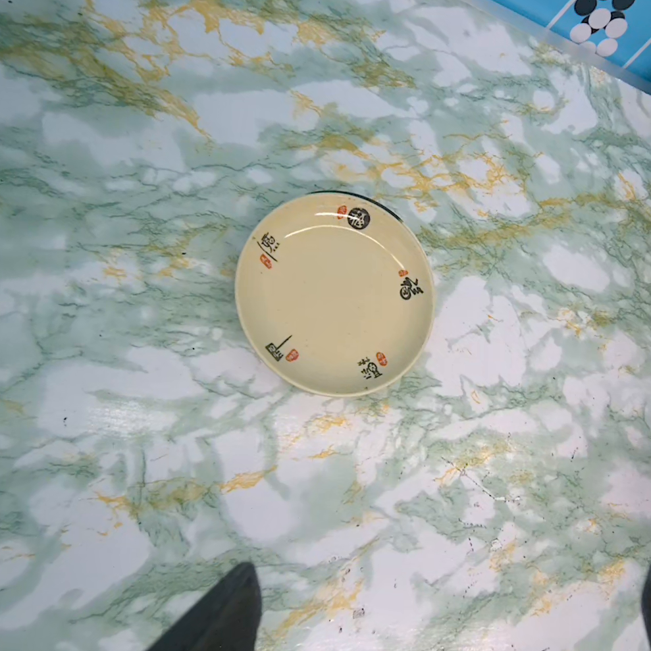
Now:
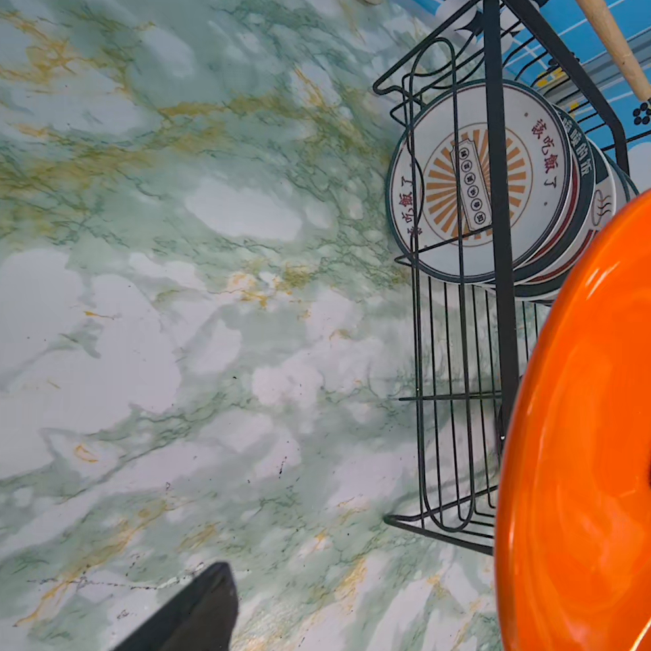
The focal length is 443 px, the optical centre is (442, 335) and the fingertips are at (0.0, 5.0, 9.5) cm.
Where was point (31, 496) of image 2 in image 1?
[451, 410]
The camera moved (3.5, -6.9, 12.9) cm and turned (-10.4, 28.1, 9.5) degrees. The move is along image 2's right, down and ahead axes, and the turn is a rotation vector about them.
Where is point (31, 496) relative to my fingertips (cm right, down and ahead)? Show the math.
In image 1: (451, 410)
Lens distortion: small
Corrected for the turn = (451, 410) rotated by (10.4, -28.1, -9.5) degrees = (226, 348)
Shift in x = 226 - 31 = 195 px
Pixels from centre = 226 - 442 = -216 px
Depth = (focal length · move right - pixels from centre · move ahead) / shift = (443 · 3.5 - (-216) · 12.9) / 195 = (1550.5 - (-2786.4)) / 195 = 4336.9 / 195 = 22.2 cm
Right of the camera ≈ -20.7 cm
Down from the camera ≈ 7.7 cm
From the fingertips = (right, down, depth) - fingertips = (-20.7, 7.7, 22.2) - (0.0, 5.0, 9.5) = (-20.7, 2.7, 12.7) cm
Between the fingers? no
